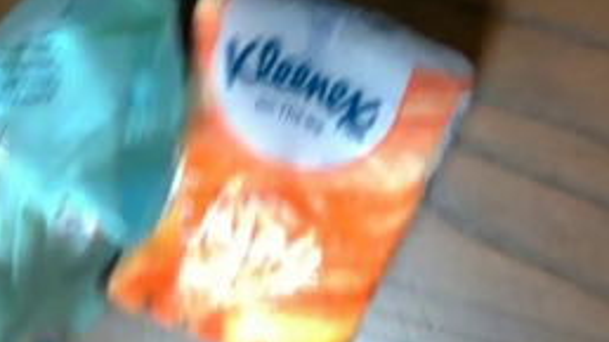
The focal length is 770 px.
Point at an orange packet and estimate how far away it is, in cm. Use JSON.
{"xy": [334, 95], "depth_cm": 13.6}
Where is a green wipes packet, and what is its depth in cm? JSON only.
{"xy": [50, 161], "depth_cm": 13.3}
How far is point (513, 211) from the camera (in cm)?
16.3
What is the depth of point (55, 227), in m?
0.163
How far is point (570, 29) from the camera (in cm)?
15.0
